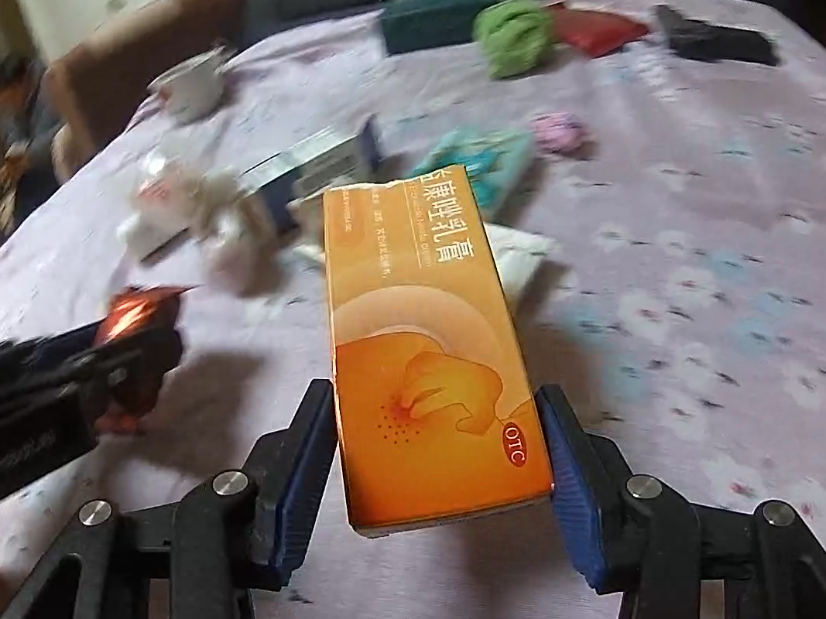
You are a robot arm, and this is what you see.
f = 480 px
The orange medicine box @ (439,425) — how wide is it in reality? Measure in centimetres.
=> roughly 4.5 centimetres
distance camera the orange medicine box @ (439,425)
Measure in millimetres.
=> roughly 103 millimetres
